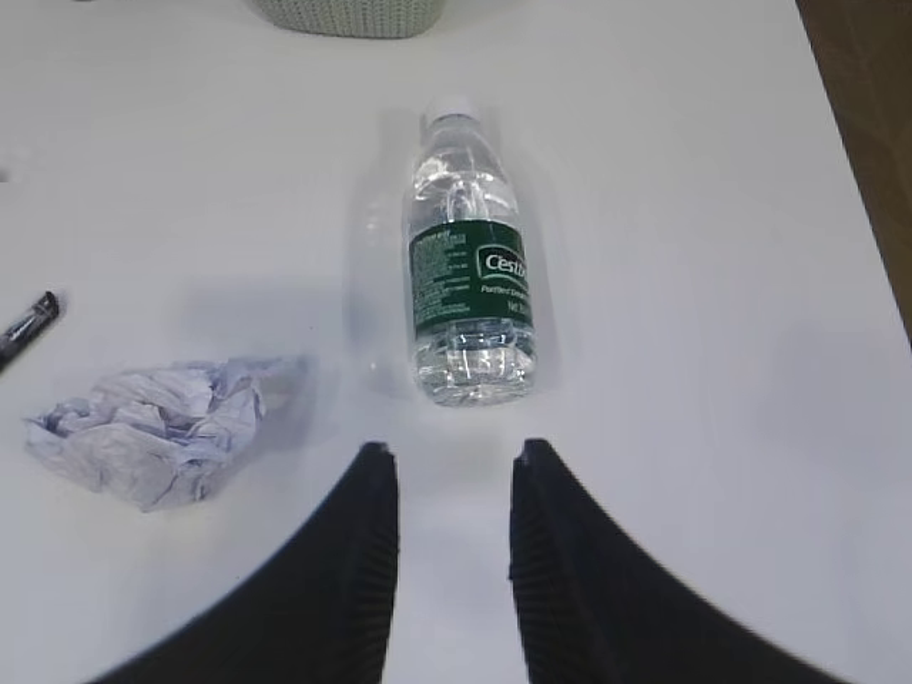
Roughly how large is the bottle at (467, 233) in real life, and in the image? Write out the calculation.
Actual span ≈ 17.2 cm
Opposite edges: (459, 98), (478, 404)
Span in the image = √((478 - 459)² + (404 - 98)²) = 307 px
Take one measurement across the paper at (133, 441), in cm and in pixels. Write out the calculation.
Actual span ≈ 9.8 cm
Opposite edges: (36, 456), (260, 423)
Span in the image = √((260 - 36)² + (456 - 423)²) = 226 px
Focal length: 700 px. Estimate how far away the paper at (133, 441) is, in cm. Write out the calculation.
Depth = focal length · actual span / span in the image = 700 · 9.8 / 226 = 30.4 cm
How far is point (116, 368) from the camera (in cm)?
36.8
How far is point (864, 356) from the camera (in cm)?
39.3
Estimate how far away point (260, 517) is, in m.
0.344
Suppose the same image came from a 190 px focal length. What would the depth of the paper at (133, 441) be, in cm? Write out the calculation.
Depth = focal length · actual span / span in the image = 190 · 9.8 / 226 = 8.2 cm
